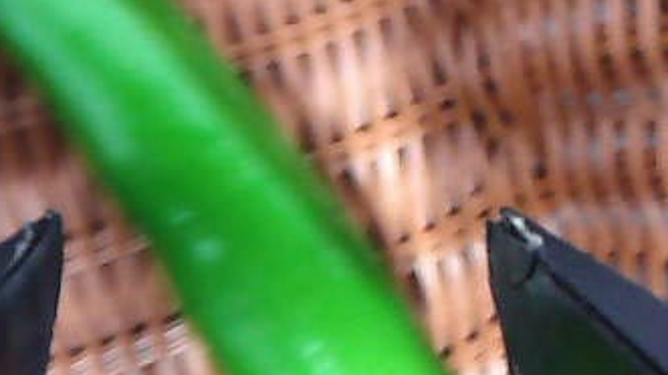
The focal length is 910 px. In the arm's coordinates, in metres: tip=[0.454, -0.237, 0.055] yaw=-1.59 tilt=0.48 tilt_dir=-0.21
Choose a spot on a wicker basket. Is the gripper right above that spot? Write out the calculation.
Wicker basket: at (612, 27)
Spot straight below the gripper: (278, 243)
Offset right in the picture ≈ 0.051 m
Offset up in the picture ≈ 0.032 m
Picture right, in the arm's axes = (cos(yaw), sin(yaw)) = (cos(-1.59), sin(-1.59)) = (-0.019, -1.000)
Picture up, in the arm's axes = (-sin(yaw), cos(yaw)) = (1.000, -0.019)
Move = offset right × picture right + offset up × picture up = 0.051 × (-0.019, -1.000) + 0.032 × (1.000, -0.019) = (0.031, -0.052) m
Goal = tip + move = (0.454, -0.237) + (0.031, -0.052) = (0.485, -0.289) m
Distance to move = √(0.031² + (-0.052)²) = 0.061 m
Lined up (within 0.02 m)? 0.061 ≥ 0.02, so no
